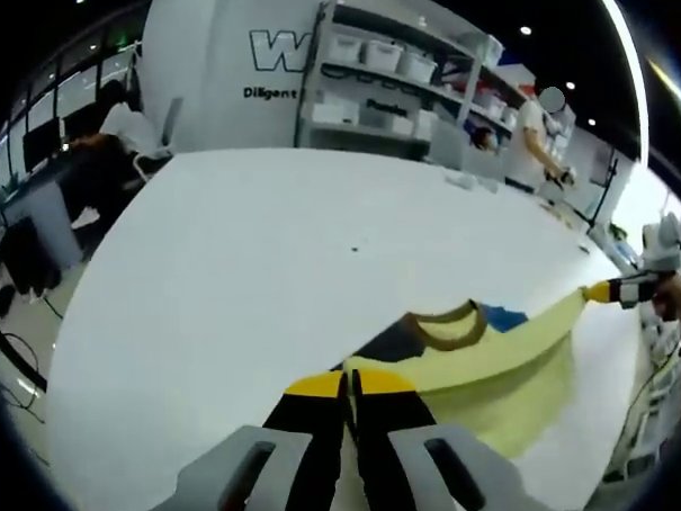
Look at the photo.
Give the depth of pixel column 440, row 244 relative to the camera. Answer: About 442 mm from the camera.
Who is nearer to the camera, pixel column 231, row 337 or pixel column 269, row 402? Answer: Pixel column 269, row 402 is closer.
What is the distance between the camera and pixel column 266, row 105? Answer: 1928 mm or so.
Length of the straight line joining pixel column 266, row 105 and pixel column 319, row 111? Answer: Just about 720 mm.
